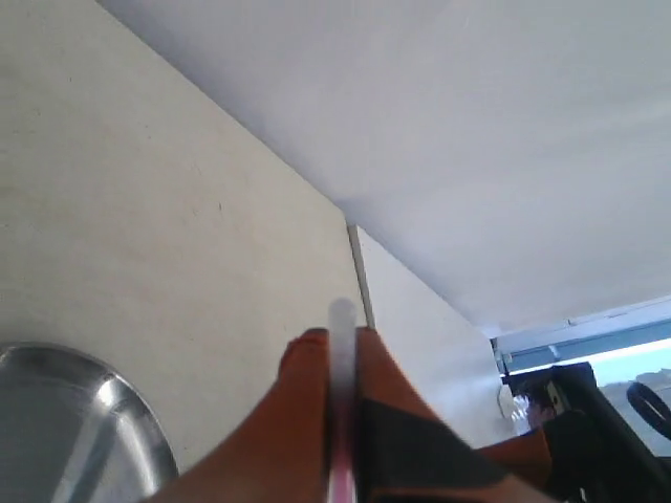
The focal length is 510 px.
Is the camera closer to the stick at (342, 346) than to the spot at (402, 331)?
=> yes
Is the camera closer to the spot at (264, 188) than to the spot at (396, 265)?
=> yes
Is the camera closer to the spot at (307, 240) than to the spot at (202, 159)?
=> no
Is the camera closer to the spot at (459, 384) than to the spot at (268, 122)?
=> no
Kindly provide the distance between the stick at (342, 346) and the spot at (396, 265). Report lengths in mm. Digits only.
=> 1135
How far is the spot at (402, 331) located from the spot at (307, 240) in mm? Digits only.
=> 352
